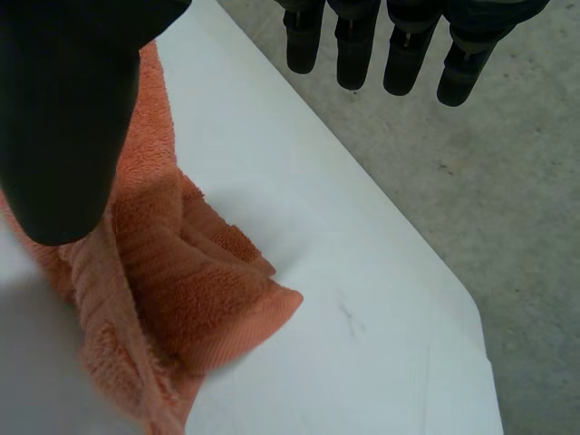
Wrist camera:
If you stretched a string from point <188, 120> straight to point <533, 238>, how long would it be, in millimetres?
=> 581 mm
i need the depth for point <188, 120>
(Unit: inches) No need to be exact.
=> 13 in
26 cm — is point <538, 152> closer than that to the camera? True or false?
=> false
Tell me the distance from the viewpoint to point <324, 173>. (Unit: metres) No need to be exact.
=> 0.50 m
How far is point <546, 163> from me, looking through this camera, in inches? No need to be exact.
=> 22 in
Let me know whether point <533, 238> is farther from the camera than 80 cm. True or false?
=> false
